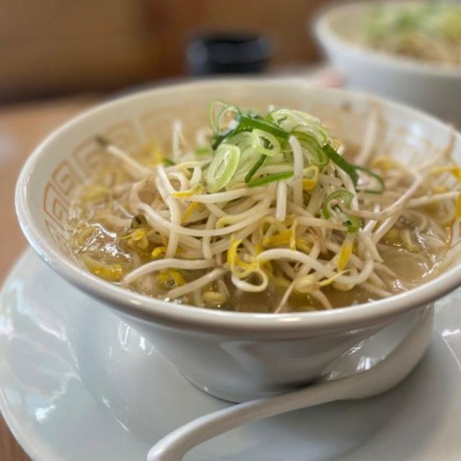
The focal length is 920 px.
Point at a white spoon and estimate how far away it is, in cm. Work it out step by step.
Position in the image: (302, 396)
Opposite edges: (147, 457), (428, 344)
Size in pixels = √((428 − 147)² + (457 − 344)²) = 303 px
True size ≈ 13.5 cm
Depth = focal length × true size / size in pixels = 920 × 13.5 / 303 = 41.0 cm
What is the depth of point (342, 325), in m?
0.361
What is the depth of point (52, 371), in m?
0.434
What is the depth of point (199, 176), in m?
0.442
